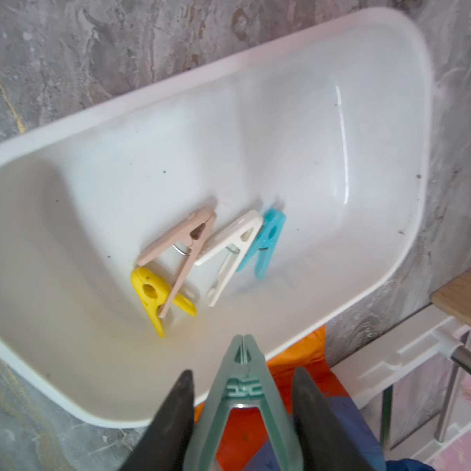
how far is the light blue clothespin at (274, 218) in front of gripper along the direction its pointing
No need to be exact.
About 12 centimetres
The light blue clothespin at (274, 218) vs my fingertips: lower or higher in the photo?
Higher
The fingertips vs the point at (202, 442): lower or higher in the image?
Higher
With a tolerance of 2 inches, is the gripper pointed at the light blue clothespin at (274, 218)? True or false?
True
